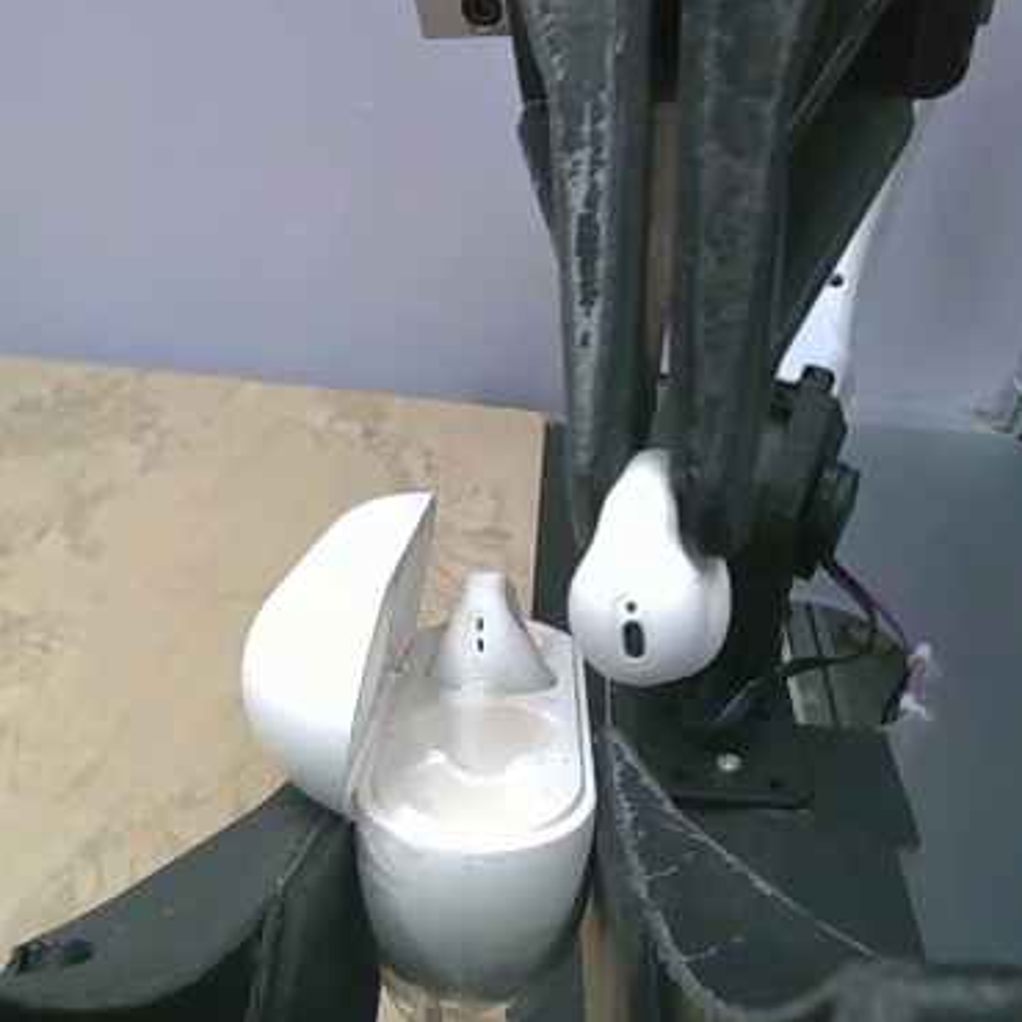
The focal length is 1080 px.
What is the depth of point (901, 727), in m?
0.487
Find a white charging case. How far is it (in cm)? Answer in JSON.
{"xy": [446, 733], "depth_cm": 11.0}
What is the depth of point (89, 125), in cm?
66.3
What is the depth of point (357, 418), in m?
0.679
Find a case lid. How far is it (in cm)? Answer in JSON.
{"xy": [335, 628], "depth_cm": 10.5}
